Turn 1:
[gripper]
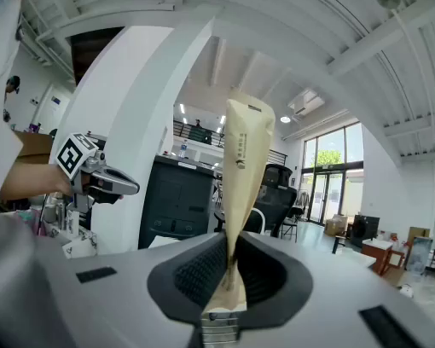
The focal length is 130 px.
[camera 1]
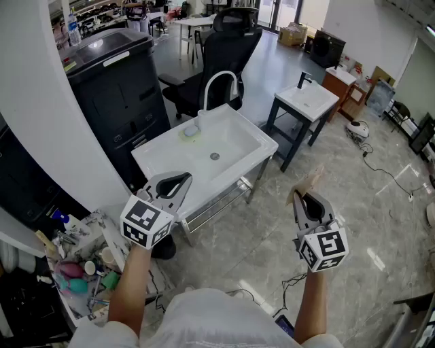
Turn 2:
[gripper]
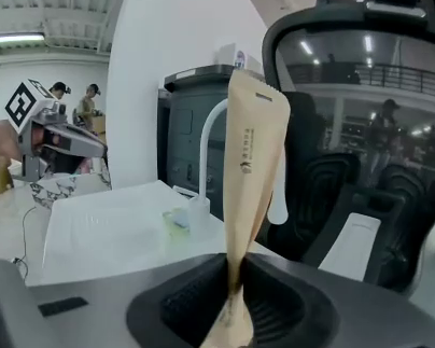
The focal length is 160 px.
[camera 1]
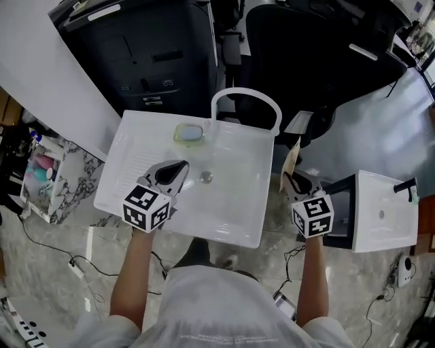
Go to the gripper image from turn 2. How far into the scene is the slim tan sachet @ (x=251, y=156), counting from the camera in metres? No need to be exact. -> 0.1
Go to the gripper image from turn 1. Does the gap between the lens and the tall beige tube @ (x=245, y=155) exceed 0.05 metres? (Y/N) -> Y
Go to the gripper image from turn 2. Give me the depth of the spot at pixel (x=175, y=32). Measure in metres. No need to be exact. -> 0.8
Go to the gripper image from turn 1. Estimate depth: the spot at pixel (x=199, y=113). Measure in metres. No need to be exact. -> 6.2
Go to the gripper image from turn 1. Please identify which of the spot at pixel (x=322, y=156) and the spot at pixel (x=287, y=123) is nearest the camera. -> spot at pixel (x=322, y=156)
